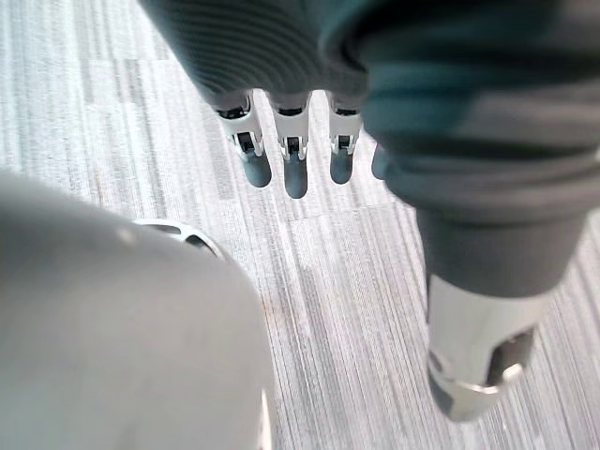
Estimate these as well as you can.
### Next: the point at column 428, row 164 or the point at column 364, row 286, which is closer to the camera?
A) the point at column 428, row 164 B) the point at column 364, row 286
A

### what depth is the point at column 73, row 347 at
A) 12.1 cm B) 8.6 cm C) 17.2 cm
A

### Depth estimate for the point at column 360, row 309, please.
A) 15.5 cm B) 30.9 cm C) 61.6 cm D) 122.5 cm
C

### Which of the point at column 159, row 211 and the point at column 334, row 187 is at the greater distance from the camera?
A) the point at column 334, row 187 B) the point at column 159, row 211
A

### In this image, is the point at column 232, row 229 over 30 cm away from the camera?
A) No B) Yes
B

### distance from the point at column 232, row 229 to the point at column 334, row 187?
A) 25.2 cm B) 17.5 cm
A

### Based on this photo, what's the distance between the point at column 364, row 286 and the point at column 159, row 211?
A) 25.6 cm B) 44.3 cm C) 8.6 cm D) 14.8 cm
B

